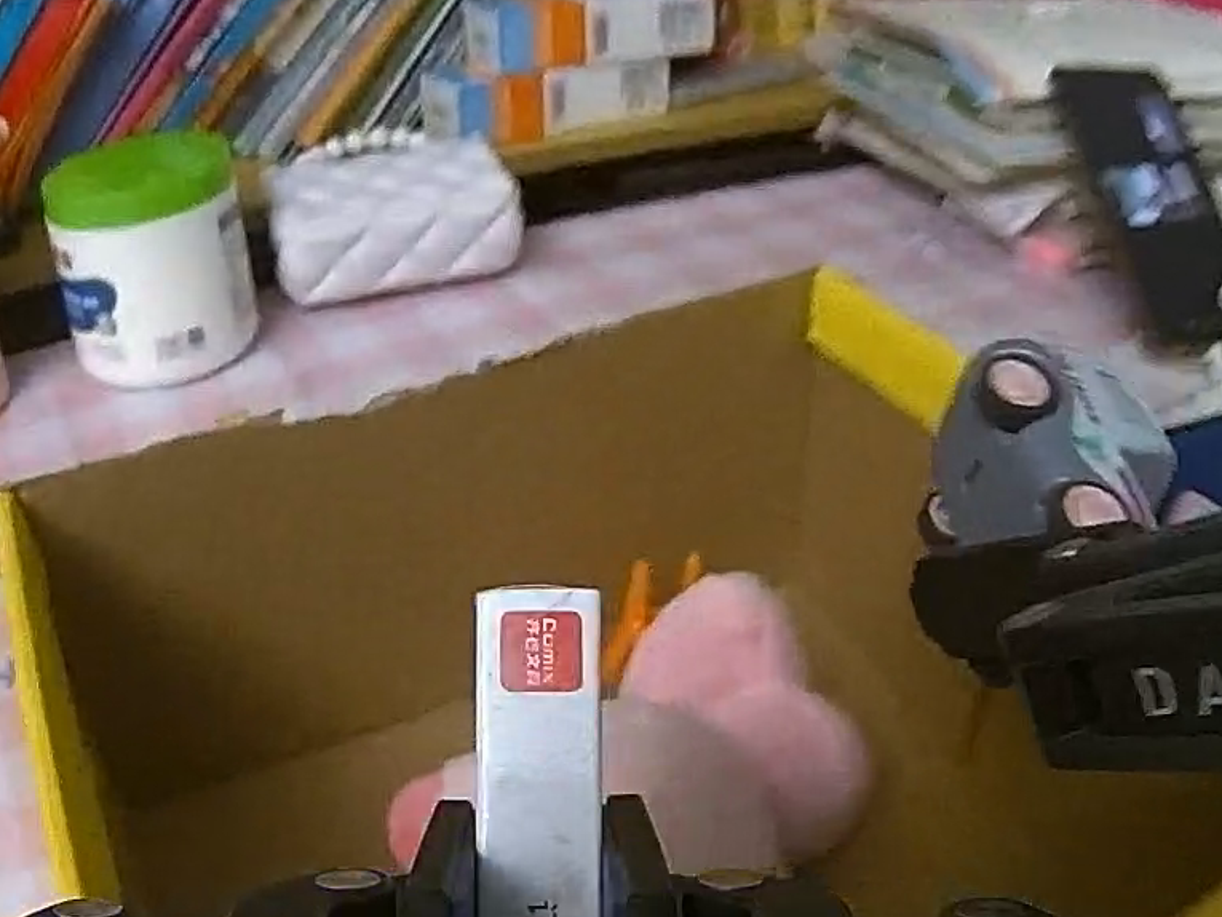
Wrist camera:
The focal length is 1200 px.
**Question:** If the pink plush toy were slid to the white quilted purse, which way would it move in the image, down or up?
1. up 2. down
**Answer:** 1

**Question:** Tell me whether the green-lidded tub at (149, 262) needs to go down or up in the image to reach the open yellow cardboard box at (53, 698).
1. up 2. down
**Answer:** 2

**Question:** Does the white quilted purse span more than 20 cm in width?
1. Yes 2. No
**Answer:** 2

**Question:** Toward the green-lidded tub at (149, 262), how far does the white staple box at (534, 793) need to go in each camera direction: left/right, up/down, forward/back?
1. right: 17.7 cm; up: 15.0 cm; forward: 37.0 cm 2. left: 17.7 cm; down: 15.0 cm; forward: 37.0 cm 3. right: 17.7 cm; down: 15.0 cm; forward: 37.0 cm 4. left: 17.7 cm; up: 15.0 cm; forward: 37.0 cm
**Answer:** 4

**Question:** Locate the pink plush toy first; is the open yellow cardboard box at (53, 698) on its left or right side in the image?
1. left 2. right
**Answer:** 1

